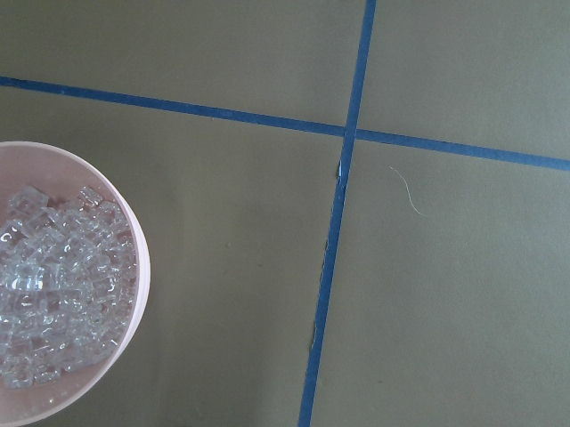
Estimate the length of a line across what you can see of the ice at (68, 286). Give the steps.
True size ≈ 14.4 cm
Edge pixels: (68, 200), (68, 372)
Size in the image = 372 - 200 = 172 px
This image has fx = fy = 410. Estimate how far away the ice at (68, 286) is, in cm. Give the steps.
Depth = focal length · true size / size in the image = 410 · 14.4 / 172 = 34.3 cm
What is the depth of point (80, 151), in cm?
40.4
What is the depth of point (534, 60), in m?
0.400
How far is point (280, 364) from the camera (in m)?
0.368
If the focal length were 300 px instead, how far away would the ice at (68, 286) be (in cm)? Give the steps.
Depth = focal length · true size / size in the image = 300 · 14.4 / 172 = 25.1 cm
